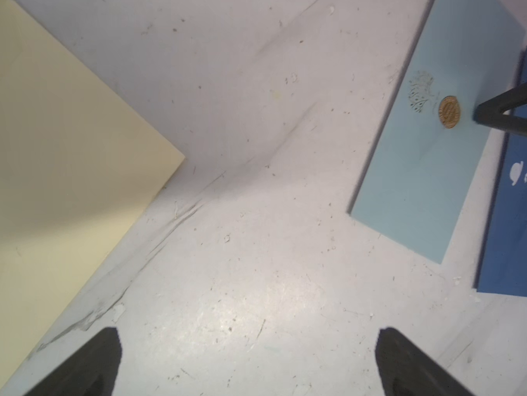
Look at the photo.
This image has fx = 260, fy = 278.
**Question:** With 0.084 metres more along my pointing direction, would I still be short of the cream letter paper at (6, 166)?
**Answer:** no

**Question:** How deep is the light blue envelope at (429, 174) relative to the fingertips, in the gripper's pointing direction?
**Answer:** That'd be 0.144 metres.

**Question:** What's the lateral misalignment of the light blue envelope at (429, 174) relative to the jaws?
**Answer:** Close to 0.151 metres to the right.

**Question:** What's the forward offset of the dark blue envelope at (523, 223) from the fingertips along the tool axis?
**Answer:** Approx. 0.157 metres.

**Question:** Up or down, and how much, to bring the fingers in line with the light blue envelope at (429, 174) in the wrist camera picture?
**Answer:** That's 0.002 metres up, gripper frame.

**Question:** How far vertically does the cream letter paper at (6, 166) sit from the gripper's forward line, in the gripper's own frame?
**Answer:** I'd say 0.039 metres up.

